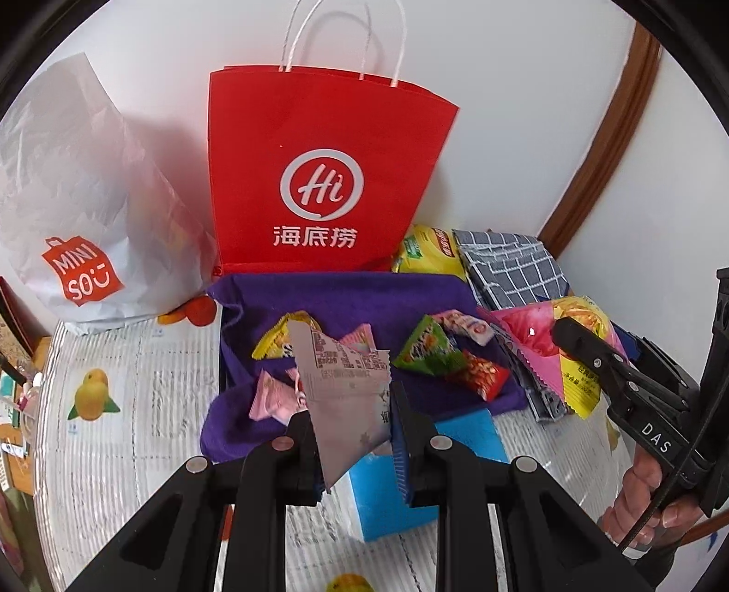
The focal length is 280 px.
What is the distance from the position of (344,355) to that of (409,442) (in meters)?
0.037

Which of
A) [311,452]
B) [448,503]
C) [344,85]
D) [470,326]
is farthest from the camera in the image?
[470,326]

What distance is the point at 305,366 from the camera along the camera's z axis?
7.9cm

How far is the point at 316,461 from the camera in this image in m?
0.070

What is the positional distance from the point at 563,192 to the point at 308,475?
71.9cm

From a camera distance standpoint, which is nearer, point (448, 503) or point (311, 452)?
point (448, 503)

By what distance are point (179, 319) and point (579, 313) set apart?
1.283 ft

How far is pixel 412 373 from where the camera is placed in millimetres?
318

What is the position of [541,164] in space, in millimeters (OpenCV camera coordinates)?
(349, -269, 439)

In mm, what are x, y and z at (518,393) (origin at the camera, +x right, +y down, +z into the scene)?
(187, 114, 293)

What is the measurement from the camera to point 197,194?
31.8 centimetres

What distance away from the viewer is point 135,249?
201 millimetres

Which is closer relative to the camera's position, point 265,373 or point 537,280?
point 265,373

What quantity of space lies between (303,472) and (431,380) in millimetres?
275

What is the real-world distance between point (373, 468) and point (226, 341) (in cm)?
17.8

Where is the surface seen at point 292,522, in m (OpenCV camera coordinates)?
(-0.063, 0.197, 0.184)

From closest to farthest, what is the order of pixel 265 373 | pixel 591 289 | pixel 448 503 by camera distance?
pixel 448 503 < pixel 265 373 < pixel 591 289

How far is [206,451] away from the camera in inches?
7.90

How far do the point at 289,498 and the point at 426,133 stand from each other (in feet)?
0.953

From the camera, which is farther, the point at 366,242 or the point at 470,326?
the point at 366,242

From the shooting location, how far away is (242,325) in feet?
0.994

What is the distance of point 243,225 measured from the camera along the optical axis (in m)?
0.279

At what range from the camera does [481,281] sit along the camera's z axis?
39.1 centimetres
